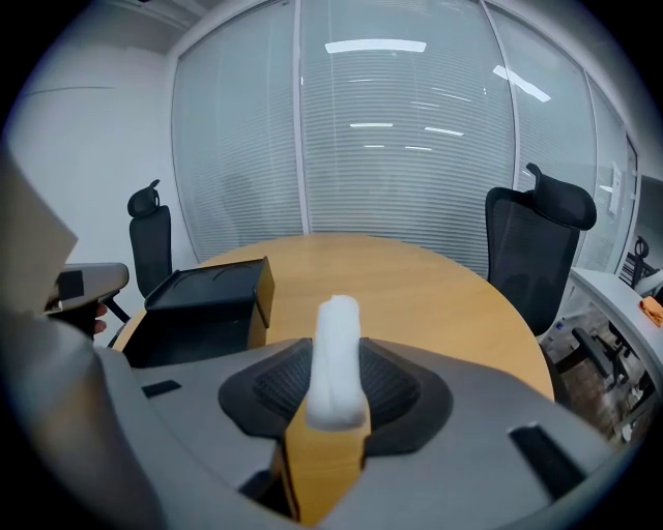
Prompt: depth of the spot at pixel (260, 223)
A. 37.9 centimeters
B. 85.2 centimeters
C. 56.8 centimeters
Response: B

Prompt: depth of the spot at pixel (414, 168)
A. 58.3 centimeters
B. 28.2 centimeters
Response: A

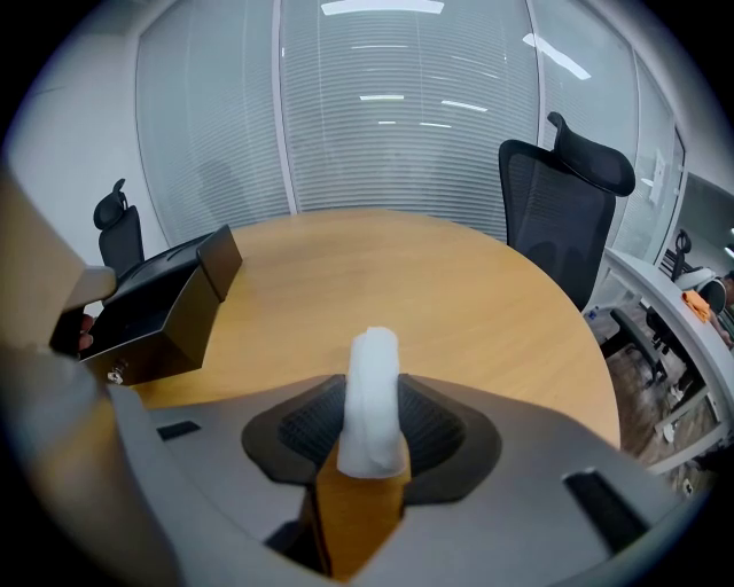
Prompt: depth of the spot at pixel (455, 203)
A. 30.0 centimeters
B. 96.0 centimeters
C. 65.2 centimeters
D. 44.2 centimeters
Response: C

Prompt: depth of the spot at pixel (382, 330)
A. 7.2 centimeters
B. 12.3 centimeters
Response: B

